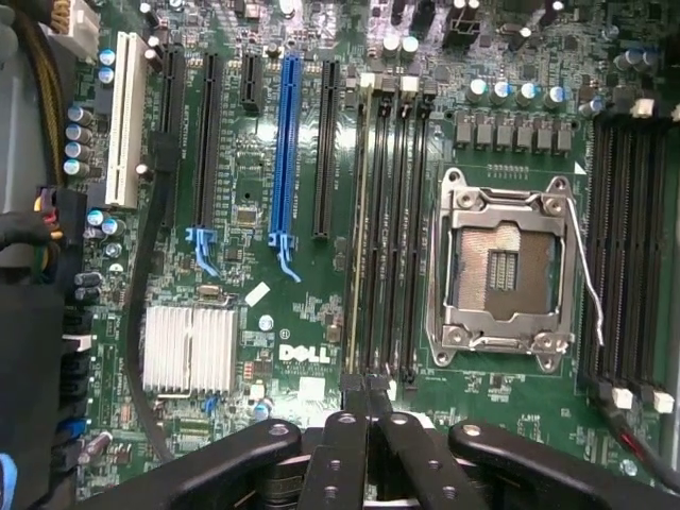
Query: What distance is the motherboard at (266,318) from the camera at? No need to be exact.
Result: Approximately 22 centimeters.
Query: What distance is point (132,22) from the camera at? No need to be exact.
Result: Approximately 22 centimeters.
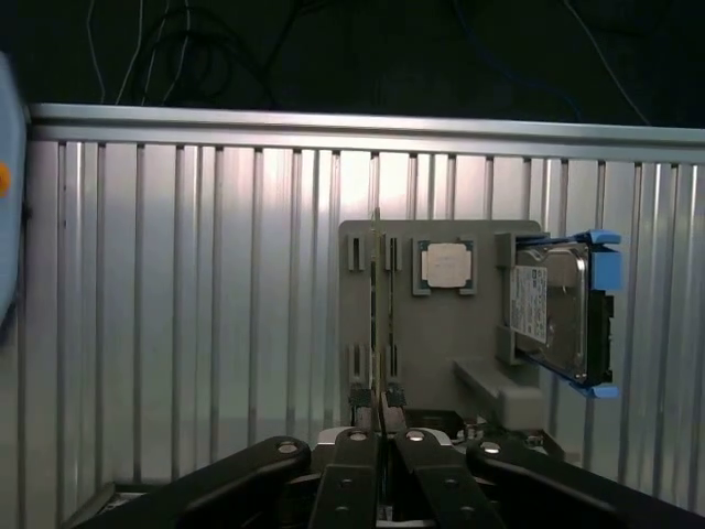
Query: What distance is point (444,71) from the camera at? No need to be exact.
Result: Approximately 128 centimeters.
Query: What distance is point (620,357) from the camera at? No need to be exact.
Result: Approximately 46 centimeters.
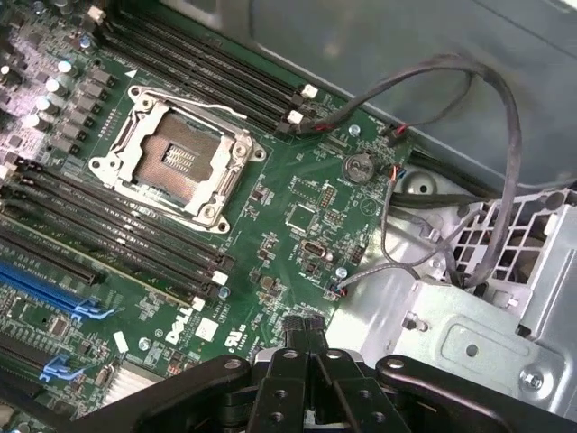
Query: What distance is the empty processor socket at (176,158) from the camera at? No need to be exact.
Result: Approximately 24 centimeters.
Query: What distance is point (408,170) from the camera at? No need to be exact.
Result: Approximately 28 centimeters.
